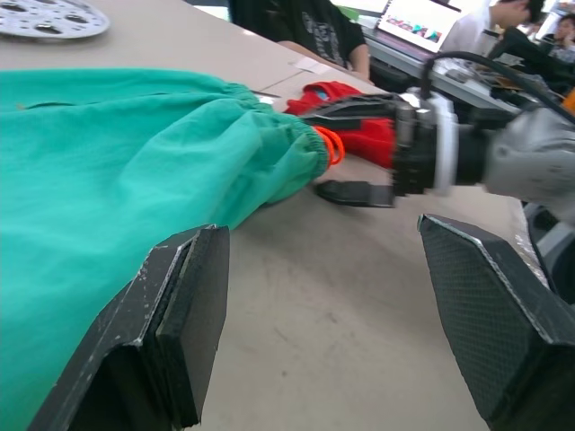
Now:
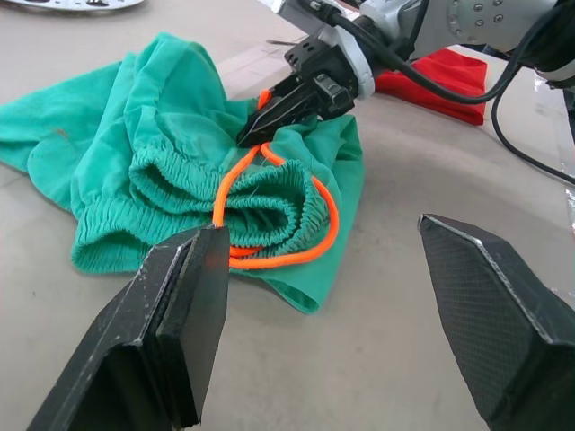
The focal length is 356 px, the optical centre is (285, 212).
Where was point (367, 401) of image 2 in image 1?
out of view
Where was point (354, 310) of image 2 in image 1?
[307, 387]
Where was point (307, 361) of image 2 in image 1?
out of view
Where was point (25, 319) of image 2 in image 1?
out of view
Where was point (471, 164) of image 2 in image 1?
hidden
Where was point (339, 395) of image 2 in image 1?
out of view
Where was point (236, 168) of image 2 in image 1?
hidden
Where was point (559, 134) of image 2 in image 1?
hidden
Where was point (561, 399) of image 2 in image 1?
on the gripper
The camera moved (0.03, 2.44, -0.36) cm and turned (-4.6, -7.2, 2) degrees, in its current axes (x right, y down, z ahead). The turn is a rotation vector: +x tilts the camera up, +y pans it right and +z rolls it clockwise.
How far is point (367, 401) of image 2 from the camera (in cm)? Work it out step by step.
Match in image 1: out of view, so can't triangulate
Estimated depth ≈ 16.6 cm
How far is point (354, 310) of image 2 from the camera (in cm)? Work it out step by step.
Match in image 1: (307, 387)
Lens distortion: small
Without the rotation = (307, 387) rotated by (4.6, 7.2, -2) degrees = (356, 354)
Shift in y = 354 - 310 = 44 px
Pixels from centre = 354 - 212 = 142 px
Depth = (focal length × move down - pixels from centre × move ahead) / shift = (356 × 2.44 - 142 × (-0.36)) / 44 = (868.64 - (-51.12)) / 44 = 919.76 / 44 = 20.9 cm
